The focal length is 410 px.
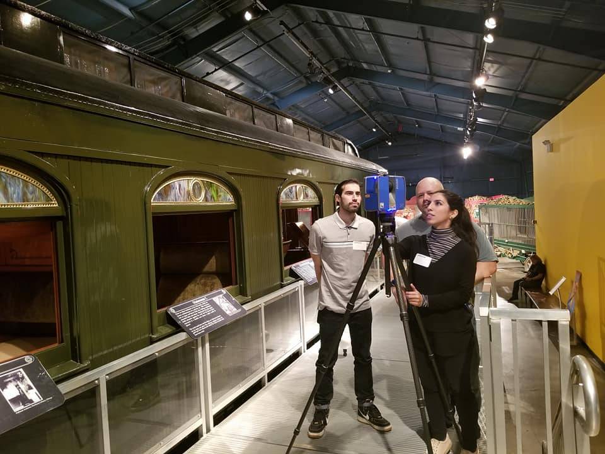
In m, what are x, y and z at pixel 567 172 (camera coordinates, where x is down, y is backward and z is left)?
(-1.00, -7.43, -4.84)

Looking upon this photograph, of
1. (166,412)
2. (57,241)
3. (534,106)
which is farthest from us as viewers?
(534,106)

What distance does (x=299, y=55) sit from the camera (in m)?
12.1

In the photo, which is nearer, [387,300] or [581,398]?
[581,398]

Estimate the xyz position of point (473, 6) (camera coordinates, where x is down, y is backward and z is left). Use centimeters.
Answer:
(-426, -787, -331)

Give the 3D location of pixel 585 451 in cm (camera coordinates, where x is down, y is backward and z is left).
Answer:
(115, -208, -145)

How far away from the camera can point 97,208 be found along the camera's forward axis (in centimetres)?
278

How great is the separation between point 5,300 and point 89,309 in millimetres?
1347

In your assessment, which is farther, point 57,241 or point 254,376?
point 254,376

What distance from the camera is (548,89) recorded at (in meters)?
11.2

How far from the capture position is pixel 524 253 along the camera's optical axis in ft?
47.6

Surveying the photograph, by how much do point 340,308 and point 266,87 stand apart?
11.5 meters

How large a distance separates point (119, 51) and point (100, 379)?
266cm

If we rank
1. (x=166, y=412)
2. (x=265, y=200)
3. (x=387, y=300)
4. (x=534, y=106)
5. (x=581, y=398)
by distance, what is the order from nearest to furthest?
(x=581, y=398), (x=166, y=412), (x=265, y=200), (x=387, y=300), (x=534, y=106)

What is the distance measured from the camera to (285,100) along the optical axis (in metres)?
14.5

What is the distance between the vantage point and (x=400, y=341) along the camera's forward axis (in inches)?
221

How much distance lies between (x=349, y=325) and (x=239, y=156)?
7.03ft

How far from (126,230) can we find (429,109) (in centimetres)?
1719

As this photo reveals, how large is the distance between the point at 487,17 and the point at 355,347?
6222 millimetres

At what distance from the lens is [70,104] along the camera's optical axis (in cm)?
261

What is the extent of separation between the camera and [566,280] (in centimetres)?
789

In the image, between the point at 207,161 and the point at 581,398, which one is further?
the point at 207,161

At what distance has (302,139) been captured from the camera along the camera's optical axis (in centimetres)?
659
